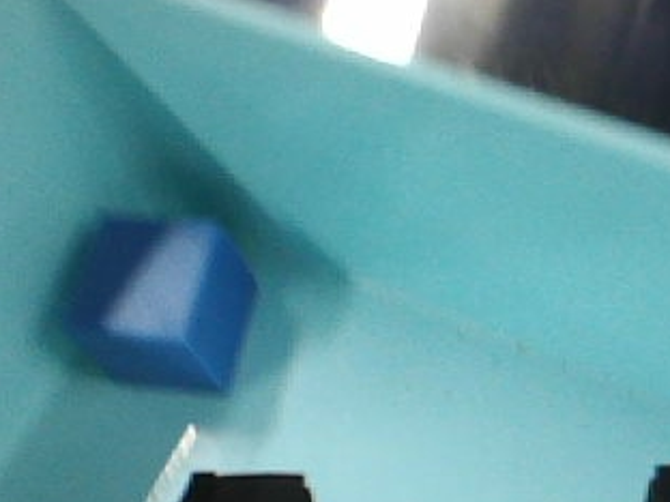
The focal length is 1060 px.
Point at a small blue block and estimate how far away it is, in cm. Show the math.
Pixel: (162, 299)
Endpoints: (78, 279), (249, 321)
Size in the image = √((249 - 78)² + (321 - 279)²) = 176 px
True size ≈ 4.8 cm
Distance from the camera = focal length · true size / size in the image = 1060 · 4.8 / 176 = 28.9 cm
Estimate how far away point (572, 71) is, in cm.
36.5
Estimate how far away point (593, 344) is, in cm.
28.5
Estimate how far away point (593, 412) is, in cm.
29.7
